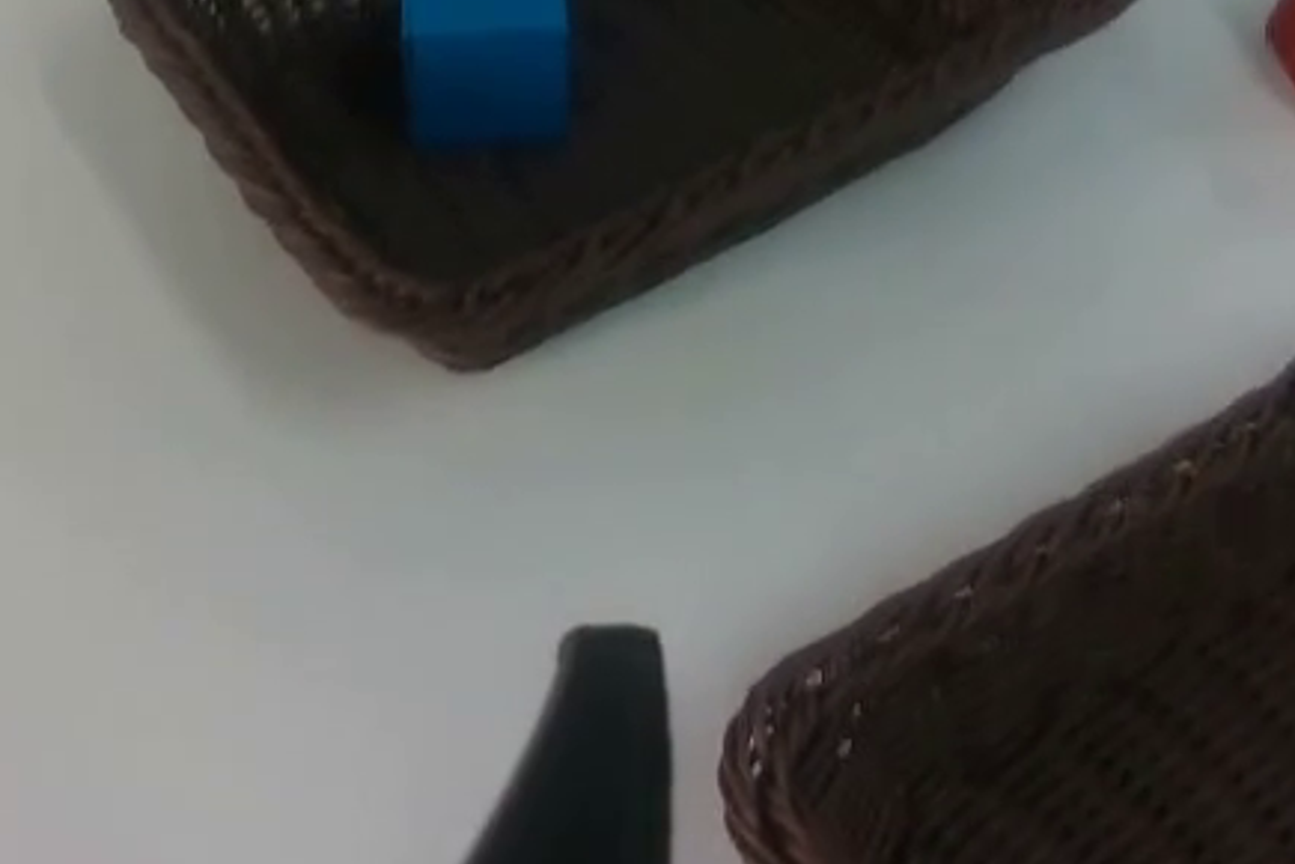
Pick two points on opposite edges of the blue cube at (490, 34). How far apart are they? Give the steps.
True span: about 5.0 cm
Edge pixels: (399, 41), (568, 29)
Apparent span = sqrt((568 - 399)^2 + (41 - 29)^2) = 169 px
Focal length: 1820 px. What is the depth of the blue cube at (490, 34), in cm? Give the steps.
Depth = focal length * true span / apparent span = 1820 * 5.0 / 169 = 53.8 cm
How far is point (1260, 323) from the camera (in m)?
0.569
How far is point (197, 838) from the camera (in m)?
0.458
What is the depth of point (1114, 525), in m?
0.451
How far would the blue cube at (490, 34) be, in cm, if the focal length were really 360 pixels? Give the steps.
Depth = focal length * true span / apparent span = 360 * 5.0 / 169 = 10.7 cm
